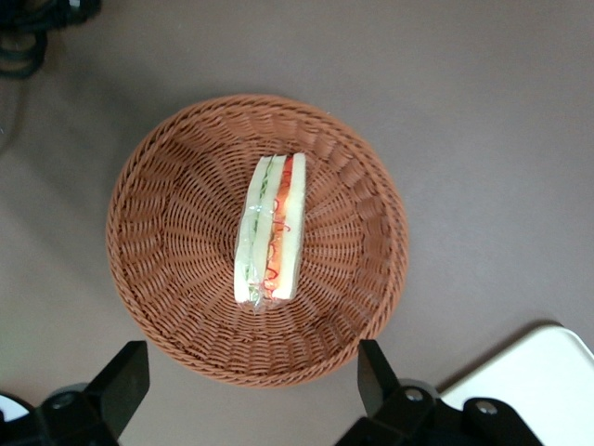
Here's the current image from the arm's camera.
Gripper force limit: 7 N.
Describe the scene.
A round, brown woven basket sits on a plain grey surface with a wrapped sandwich inside it. Two black gripper fingers reach in from the bottom edge, and a white object with a rounded corner is at the lower right. Something dark is partly visible in the top left corner.

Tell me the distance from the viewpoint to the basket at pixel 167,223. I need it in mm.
384 millimetres.

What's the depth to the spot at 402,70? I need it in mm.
356 millimetres.

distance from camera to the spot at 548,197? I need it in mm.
375 millimetres.

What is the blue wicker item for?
The wicker item is brown, not blue.

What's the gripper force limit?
The gripper force limit is 7 N.

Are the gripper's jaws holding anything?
No, they're empty.

